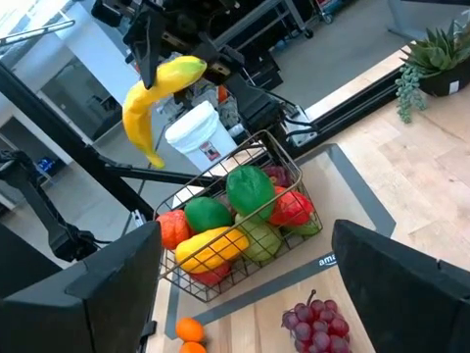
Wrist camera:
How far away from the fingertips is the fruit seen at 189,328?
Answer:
about 41.9 cm
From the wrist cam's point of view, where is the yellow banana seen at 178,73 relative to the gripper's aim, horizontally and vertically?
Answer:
left 5.0 cm and up 4.2 cm
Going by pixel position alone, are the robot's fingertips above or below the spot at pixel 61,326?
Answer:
above
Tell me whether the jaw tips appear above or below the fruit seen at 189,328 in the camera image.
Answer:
above
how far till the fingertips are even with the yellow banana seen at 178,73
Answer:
about 25.5 cm
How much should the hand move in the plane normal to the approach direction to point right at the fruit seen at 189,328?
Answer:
left 5.0 cm and down 32.0 cm
